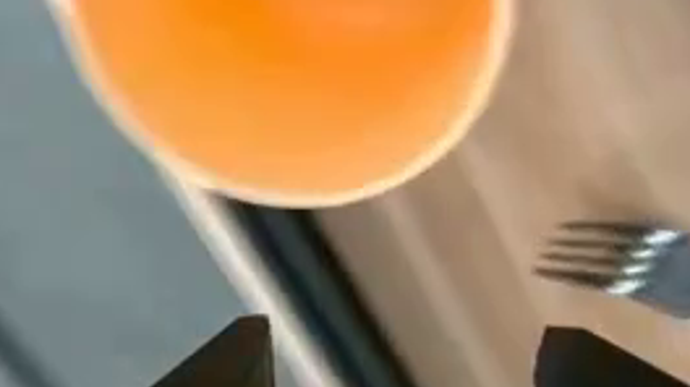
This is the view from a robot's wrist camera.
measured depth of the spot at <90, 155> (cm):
131.5
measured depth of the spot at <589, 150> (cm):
25.5
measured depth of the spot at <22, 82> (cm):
126.8
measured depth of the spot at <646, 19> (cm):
23.3
